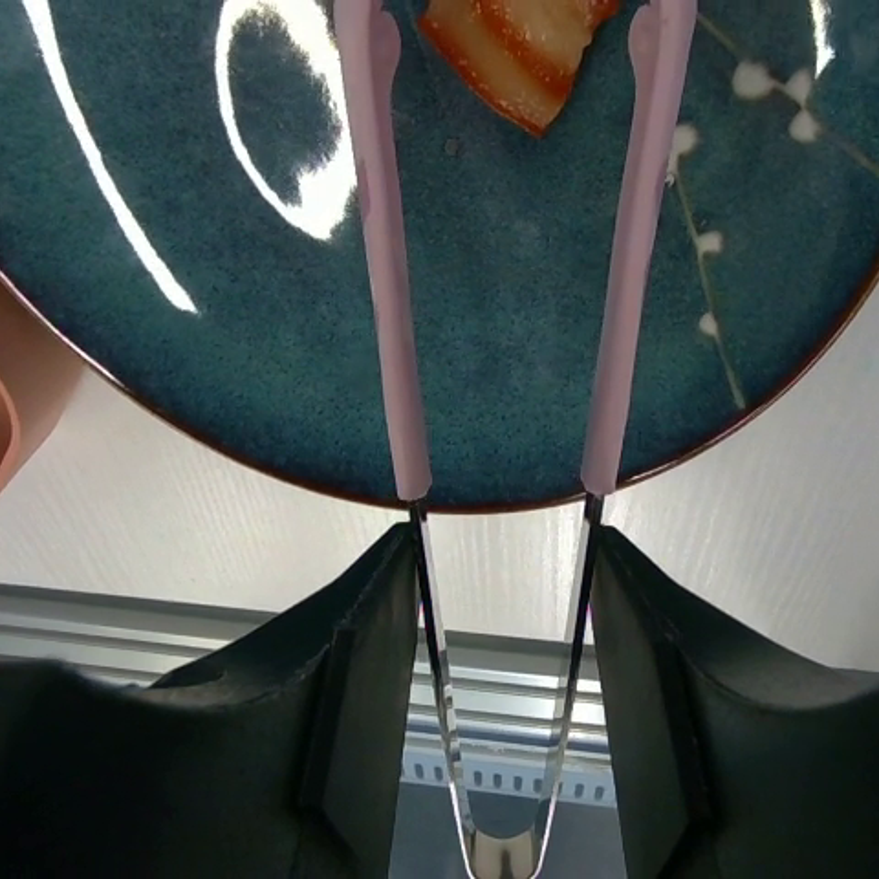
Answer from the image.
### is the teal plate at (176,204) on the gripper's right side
no

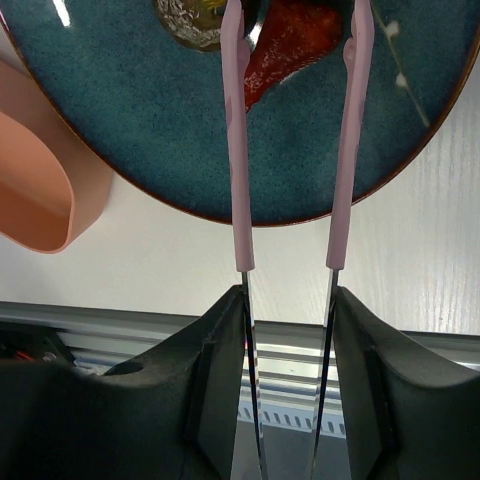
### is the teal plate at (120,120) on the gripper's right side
no

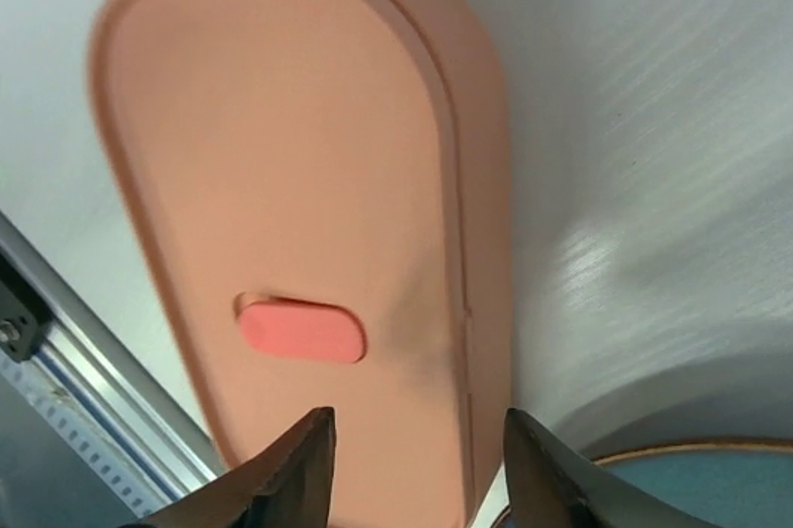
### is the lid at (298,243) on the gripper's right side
no

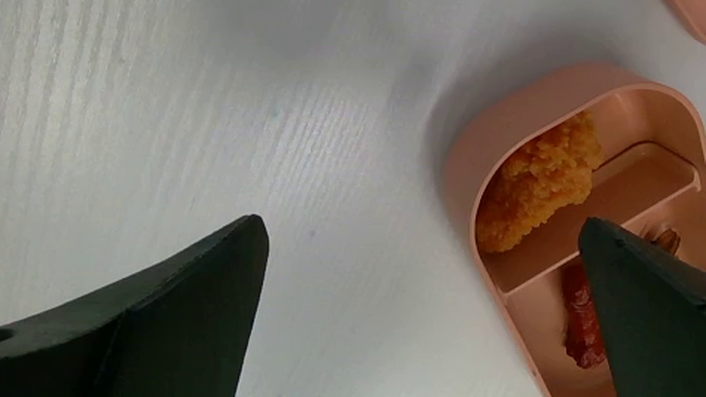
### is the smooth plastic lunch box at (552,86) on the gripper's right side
yes

